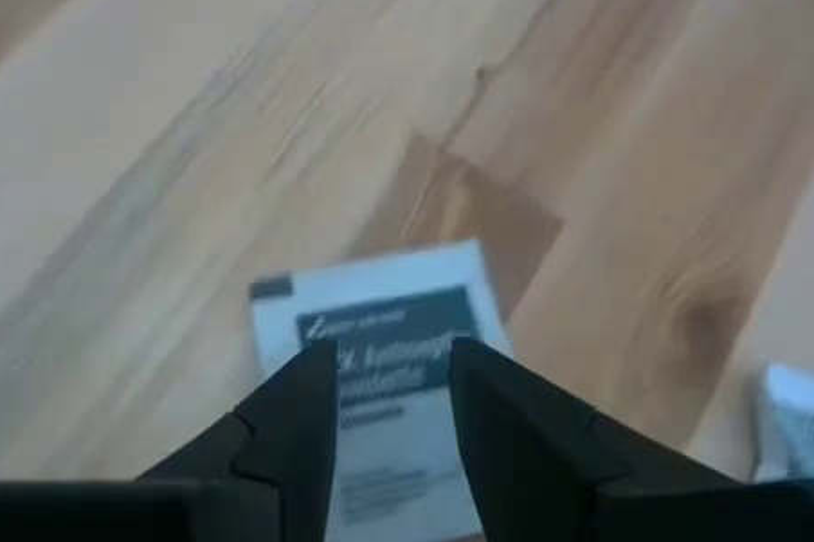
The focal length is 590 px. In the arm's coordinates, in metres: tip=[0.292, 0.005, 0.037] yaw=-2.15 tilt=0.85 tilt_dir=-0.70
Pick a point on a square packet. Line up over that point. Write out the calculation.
Square packet: pixel (384, 386)
Going straight down, the gripper lands at: (388, 383)
Error right in the image ≈ 0.000 m
Error up in the image ≈ 0.000 m
Image right, in the arm's axes = (cos(yaw), sin(yaw)) = (cos(-2.15), sin(-2.15)) = (-0.547, -0.837)
Image up, in the arm's axes = (-sin(yaw), cos(yaw)) = (0.837, -0.547)
Move = error right × image right + error up × image up = 0.000 × (-0.547, -0.837) + 0.000 × (0.837, -0.547) = (0.000, 0.000) m
Goal = tip + move = (0.292, 0.005) + (0.000, 0.000) = (0.292, 0.005) m
Distance to move = √(0.000² + 0.000²) = 0.000 m
Lined up before the move (within 0.02 m)? 0.000 < 0.02, so yes
